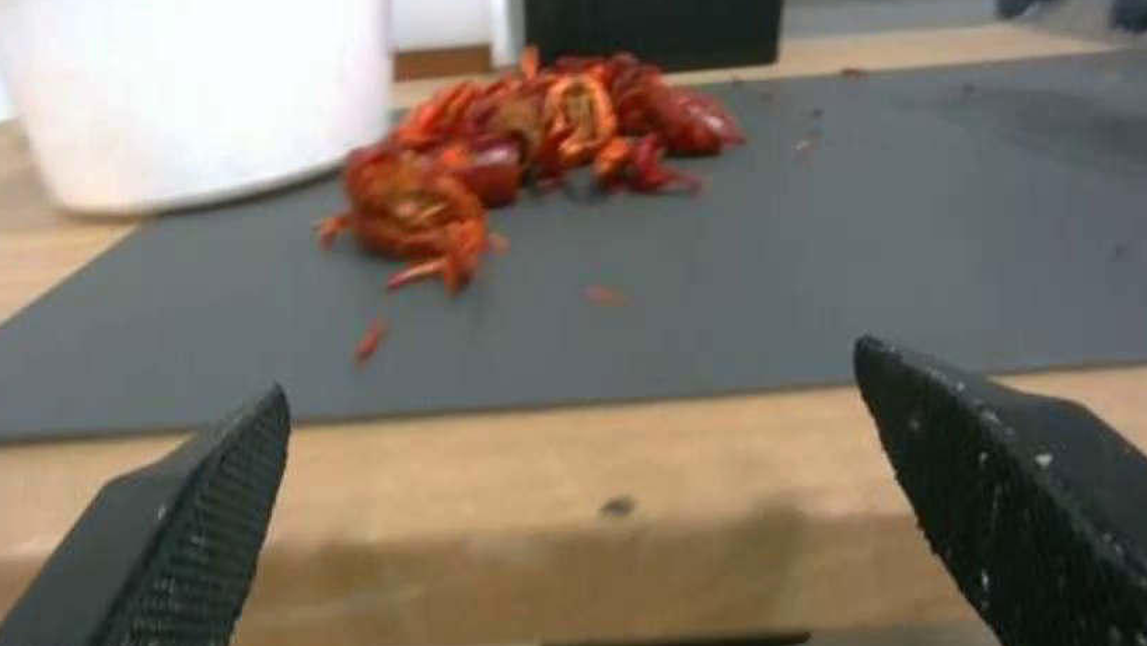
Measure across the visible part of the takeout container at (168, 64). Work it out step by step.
Actual span ≈ 18.2 cm
Endpoints: (13, 98), (388, 18)
Span in the image = √((388 − 13)² + (98 − 18)²) = 383 px
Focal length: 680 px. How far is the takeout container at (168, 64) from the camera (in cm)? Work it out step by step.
Depth = focal length × actual span ÷ span in the image = 680 × 18.2 ÷ 383 = 32.3 cm
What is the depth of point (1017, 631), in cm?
8.3
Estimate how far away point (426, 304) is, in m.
0.218
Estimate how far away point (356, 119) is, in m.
0.362
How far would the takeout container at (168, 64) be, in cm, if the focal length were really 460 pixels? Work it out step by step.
Depth = focal length × actual span ÷ span in the image = 460 × 18.2 ÷ 383 = 21.9 cm
